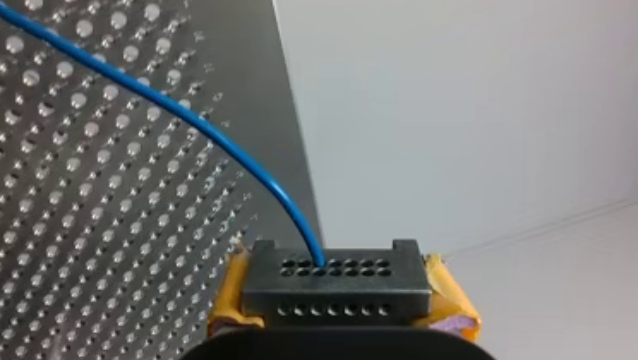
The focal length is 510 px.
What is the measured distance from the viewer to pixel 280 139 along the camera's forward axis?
0.37 meters

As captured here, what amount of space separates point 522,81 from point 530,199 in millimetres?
341

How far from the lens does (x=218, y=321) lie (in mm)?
111

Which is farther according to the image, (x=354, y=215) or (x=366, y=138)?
(x=354, y=215)

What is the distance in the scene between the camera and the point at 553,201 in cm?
137.3

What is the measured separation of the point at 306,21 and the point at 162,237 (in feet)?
2.21

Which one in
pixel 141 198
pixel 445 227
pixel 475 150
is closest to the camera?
pixel 141 198

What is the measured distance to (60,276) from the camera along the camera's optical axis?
0.39 metres

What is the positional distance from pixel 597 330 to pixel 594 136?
489mm

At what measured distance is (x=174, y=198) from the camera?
0.38 meters

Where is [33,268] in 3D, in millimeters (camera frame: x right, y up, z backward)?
(-207, -64, -377)

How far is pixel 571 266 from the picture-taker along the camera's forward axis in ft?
4.16

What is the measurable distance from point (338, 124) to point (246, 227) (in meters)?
0.73

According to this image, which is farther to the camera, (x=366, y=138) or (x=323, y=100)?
(x=366, y=138)

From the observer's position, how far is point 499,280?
4.157 ft

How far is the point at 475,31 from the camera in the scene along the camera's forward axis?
42.77 inches

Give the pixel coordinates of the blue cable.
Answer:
[175, 107]

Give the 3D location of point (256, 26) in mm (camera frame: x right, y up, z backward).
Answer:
(-39, 97, -331)
